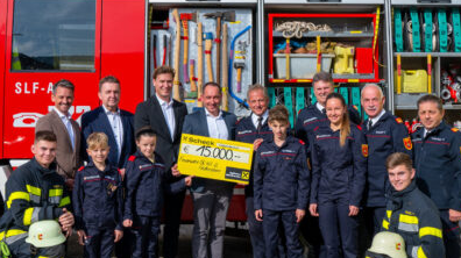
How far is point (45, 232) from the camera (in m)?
4.195
